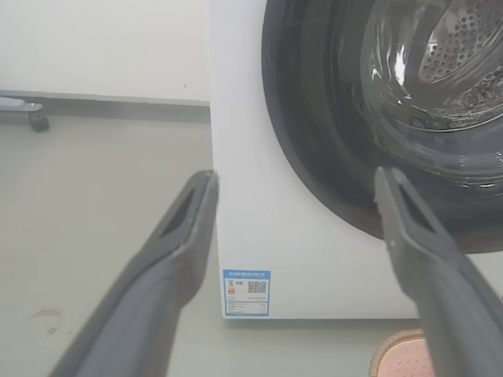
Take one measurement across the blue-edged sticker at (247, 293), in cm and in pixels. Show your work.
Real size ≈ 6.7 cm
Edges: (224, 293), (269, 293)
Size in pixels = 269 - 224 = 45 px
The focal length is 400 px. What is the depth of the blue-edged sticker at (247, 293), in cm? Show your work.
Depth = focal length · real size / size in pixels = 400 · 6.7 / 45 = 59.6 cm
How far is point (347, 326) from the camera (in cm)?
65.0
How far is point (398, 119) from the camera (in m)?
0.438
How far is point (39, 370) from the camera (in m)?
0.545
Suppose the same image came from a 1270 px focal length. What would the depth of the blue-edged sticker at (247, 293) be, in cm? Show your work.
Depth = focal length · real size / size in pixels = 1270 · 6.7 / 45 = 189.1 cm
